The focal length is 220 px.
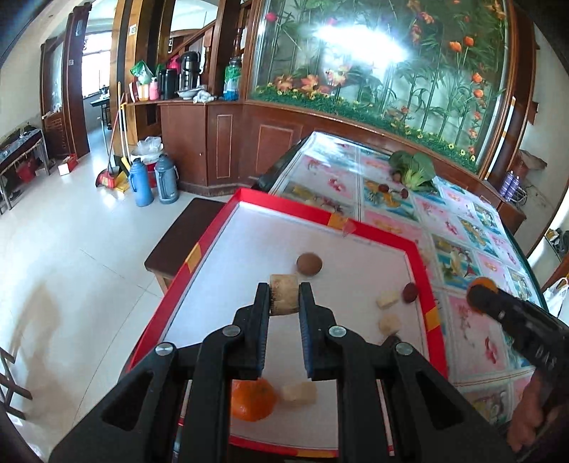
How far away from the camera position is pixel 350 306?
20.8 cm

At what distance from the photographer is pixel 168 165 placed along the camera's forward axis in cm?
132.4

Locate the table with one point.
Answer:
(472, 342)

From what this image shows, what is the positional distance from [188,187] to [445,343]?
1.735 m

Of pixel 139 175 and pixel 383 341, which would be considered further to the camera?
pixel 139 175

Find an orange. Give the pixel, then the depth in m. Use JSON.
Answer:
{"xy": [253, 399], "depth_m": 0.106}

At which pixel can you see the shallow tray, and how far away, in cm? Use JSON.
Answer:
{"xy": [421, 270], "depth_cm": 23.9}

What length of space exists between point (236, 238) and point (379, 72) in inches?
55.05

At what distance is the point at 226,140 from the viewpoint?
4.481ft

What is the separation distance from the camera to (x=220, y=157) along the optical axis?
143.4 centimetres

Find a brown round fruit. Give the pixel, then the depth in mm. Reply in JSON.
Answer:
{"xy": [309, 264], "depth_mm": 219}

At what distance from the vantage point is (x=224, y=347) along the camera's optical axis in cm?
7.0

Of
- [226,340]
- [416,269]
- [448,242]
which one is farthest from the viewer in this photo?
[448,242]

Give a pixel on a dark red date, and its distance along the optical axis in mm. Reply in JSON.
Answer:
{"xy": [409, 293], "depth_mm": 221}

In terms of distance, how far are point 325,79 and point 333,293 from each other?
53.16 inches

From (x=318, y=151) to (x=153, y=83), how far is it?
1.444 metres

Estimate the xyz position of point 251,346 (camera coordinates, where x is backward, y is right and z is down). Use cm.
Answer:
(-7.5, -1.1, 4.2)

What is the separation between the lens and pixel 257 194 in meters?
0.281

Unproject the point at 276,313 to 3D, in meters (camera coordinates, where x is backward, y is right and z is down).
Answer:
(-0.113, -0.003, 0.042)

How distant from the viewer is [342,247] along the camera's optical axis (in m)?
0.274

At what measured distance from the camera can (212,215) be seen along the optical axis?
0.710 metres

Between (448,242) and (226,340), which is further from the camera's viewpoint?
(448,242)
